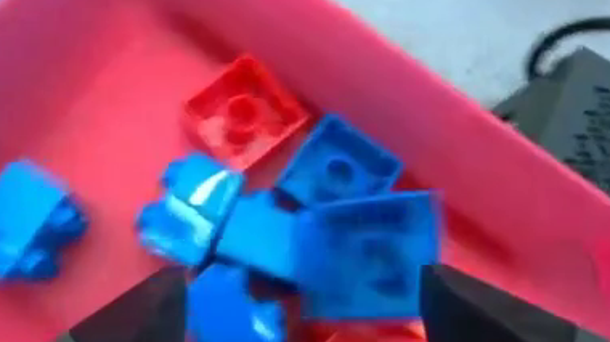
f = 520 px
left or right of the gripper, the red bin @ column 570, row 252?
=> Easy: right.
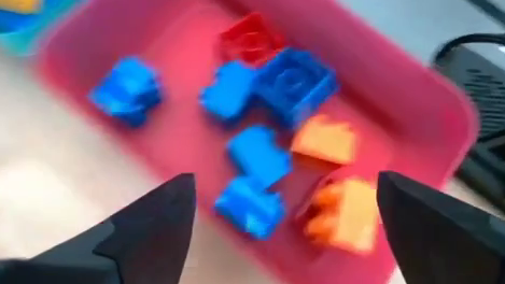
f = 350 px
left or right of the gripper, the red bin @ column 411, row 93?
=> Easy: right.
